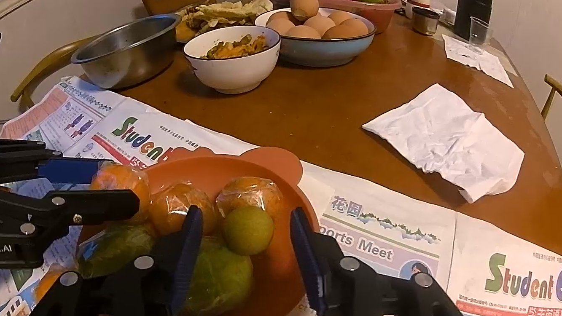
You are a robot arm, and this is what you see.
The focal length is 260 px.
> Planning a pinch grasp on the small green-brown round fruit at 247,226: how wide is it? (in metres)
0.027 m
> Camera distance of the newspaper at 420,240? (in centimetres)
14.5 cm
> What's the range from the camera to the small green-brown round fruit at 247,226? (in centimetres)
12.7 cm
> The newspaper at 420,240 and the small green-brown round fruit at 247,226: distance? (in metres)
0.127 m
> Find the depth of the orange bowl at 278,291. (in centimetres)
12.7 cm
